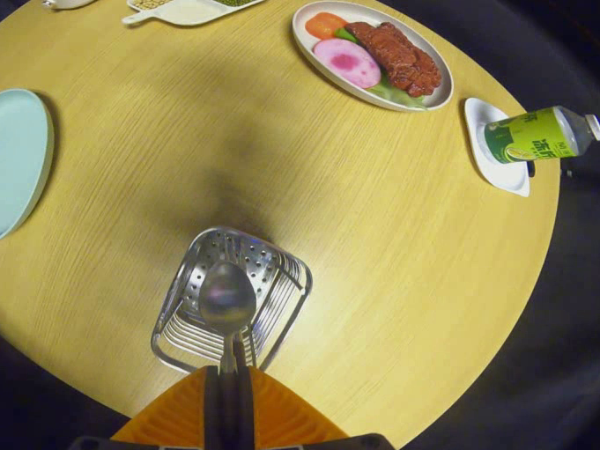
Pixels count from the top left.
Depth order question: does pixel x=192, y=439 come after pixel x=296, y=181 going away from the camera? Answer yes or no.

no

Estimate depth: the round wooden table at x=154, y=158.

roughly 23.6 centimetres

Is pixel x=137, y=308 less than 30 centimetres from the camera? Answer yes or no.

yes

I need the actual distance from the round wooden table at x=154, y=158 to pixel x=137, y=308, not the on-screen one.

roughly 16.5 centimetres

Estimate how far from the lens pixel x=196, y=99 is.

roughly 24.7 centimetres

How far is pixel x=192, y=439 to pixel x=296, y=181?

roughly 23.7 centimetres

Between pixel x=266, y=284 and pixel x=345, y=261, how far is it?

roughly 7.9 centimetres

